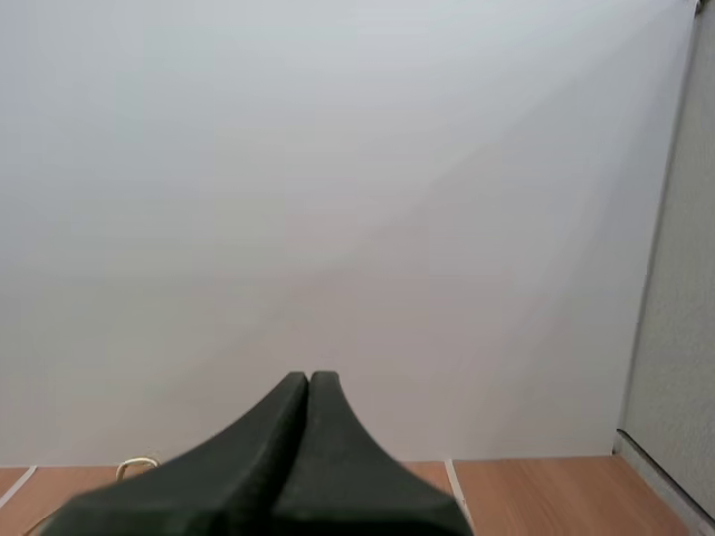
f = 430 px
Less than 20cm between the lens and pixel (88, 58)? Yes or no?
no

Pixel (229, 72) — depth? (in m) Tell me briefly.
The depth of pixel (229, 72) is 0.495m.

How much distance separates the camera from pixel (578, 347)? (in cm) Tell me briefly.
Along the camera's viewing axis, pixel (578, 347) is 61.4cm out.

